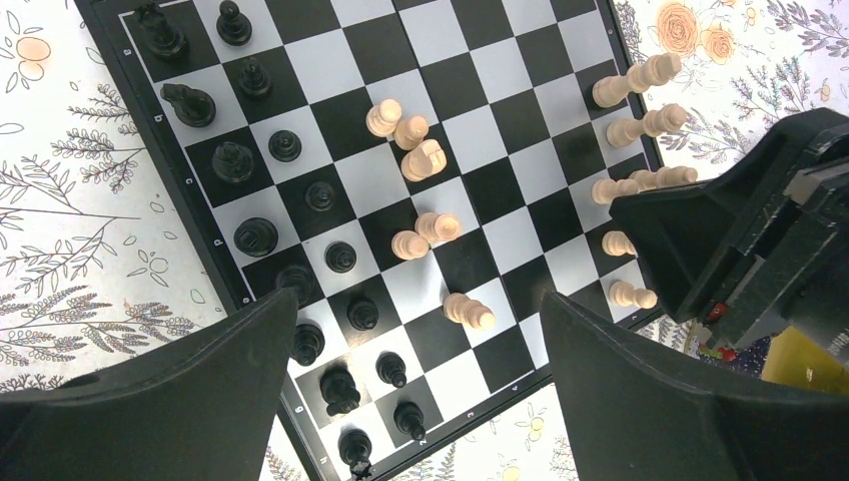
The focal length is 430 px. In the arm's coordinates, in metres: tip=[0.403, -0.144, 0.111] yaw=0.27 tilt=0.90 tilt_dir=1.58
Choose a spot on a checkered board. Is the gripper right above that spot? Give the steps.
Checkered board: pixel (491, 65)
Going straight down, the gripper lands at: (372, 278)
Error right in the picture ≈ 0.068 m
Error up in the picture ≈ 0.121 m
Picture right, in the arm's axes = (cos(yaw), sin(yaw)) = (cos(0.27), sin(0.27)) = (0.964, 0.267)
Picture up, in the arm's axes = (-sin(yaw), cos(yaw)) = (-0.267, 0.964)
Move = error right * picture right + error up * picture up = 0.068 * (0.964, 0.267) + 0.121 * (-0.267, 0.964) = (0.033, 0.135) m
Goal = tip + move = (0.403, -0.144) + (0.033, 0.135) = (0.436, -0.009) m
Distance to move = sqrt(0.033^2 + 0.135^2) = 0.139 m
Lined up (within 0.02 m)? 0.139 >= 0.02, so no
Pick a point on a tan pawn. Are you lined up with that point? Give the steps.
Tan pawn: pixel (384, 114)
Going straight down, the gripper lands at: (372, 278)
Error right in the picture ≈ 0.000 m
Error up in the picture ≈ 0.080 m
Picture right, in the arm's axes = (cos(yaw), sin(yaw)) = (cos(0.27), sin(0.27)) = (0.964, 0.267)
Picture up, in the arm's axes = (-sin(yaw), cos(yaw)) = (-0.267, 0.964)
Move = error right * picture right + error up * picture up = 0.000 * (0.964, 0.267) + 0.080 * (-0.267, 0.964) = (-0.021, 0.077) m
Goal = tip + move = (0.403, -0.144) + (-0.021, 0.077) = (0.382, -0.067) m
Distance to move = sqrt((-0.021)^2 + 0.077^2) = 0.080 m
Lined up (within 0.02 m)? 0.080 >= 0.02, so no
